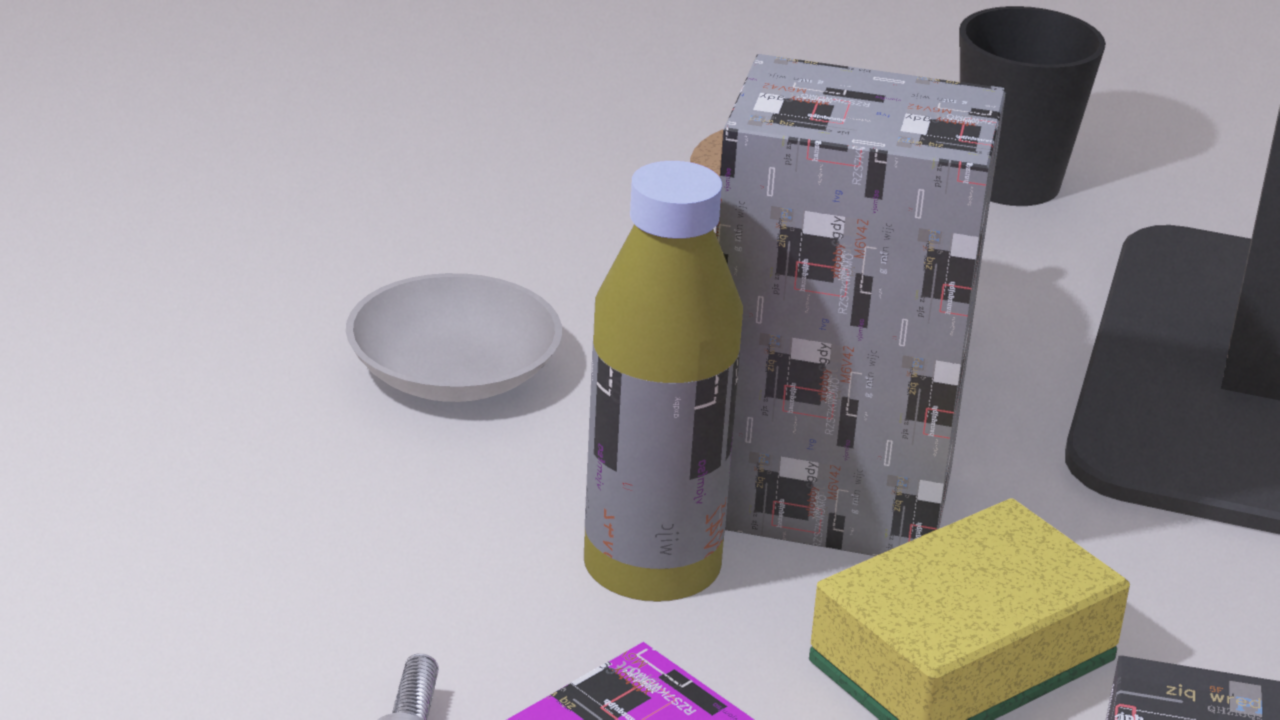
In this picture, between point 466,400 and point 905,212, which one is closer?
point 905,212

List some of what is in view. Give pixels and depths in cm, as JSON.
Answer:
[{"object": "sponge", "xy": [968, 619], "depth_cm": 79.9}, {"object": "bowl", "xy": [453, 335], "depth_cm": 99.5}]

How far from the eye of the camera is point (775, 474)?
34.49 inches

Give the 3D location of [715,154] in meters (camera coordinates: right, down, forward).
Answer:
(0.036, -0.099, 1.146)

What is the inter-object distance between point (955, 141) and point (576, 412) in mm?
222

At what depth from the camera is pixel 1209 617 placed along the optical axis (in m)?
0.86

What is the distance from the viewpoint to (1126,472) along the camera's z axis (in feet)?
3.03

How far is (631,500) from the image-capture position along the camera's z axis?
0.83 m

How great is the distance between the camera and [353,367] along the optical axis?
0.98 meters

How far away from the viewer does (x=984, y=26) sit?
3.695 feet

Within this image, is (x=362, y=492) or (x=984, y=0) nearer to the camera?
(x=362, y=492)

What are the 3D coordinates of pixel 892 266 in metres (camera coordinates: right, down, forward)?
(0.087, -0.032, 0.821)

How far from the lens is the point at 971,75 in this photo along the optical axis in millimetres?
1098

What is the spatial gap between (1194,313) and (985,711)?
290 mm

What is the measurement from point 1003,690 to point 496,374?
26.8 centimetres

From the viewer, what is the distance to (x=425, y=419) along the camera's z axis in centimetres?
94.8

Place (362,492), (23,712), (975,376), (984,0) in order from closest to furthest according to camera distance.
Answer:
(23,712), (362,492), (975,376), (984,0)

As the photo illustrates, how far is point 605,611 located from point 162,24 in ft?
1.75
